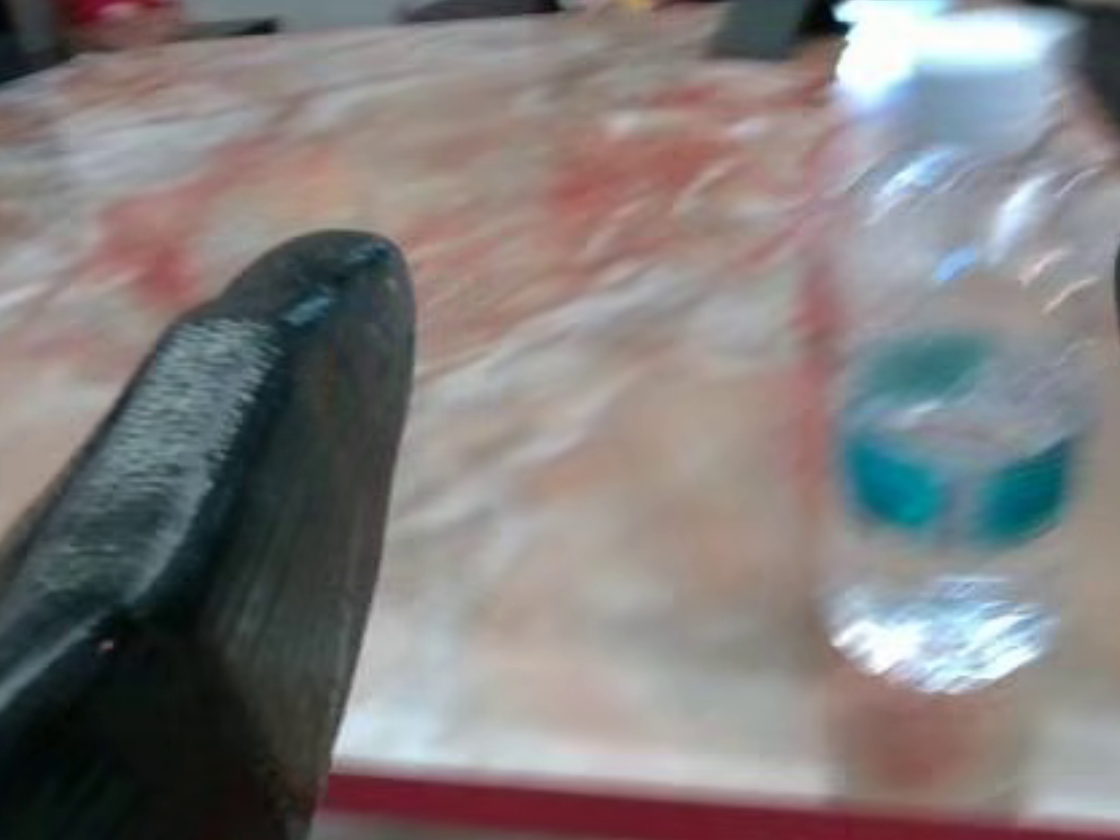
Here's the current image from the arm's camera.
the bottle at (x=957, y=418) how wide
=> 45mm wide.
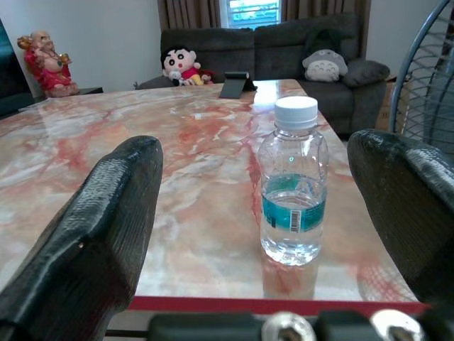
the white cap at (x=295, y=113) how wide
=> 28mm wide.
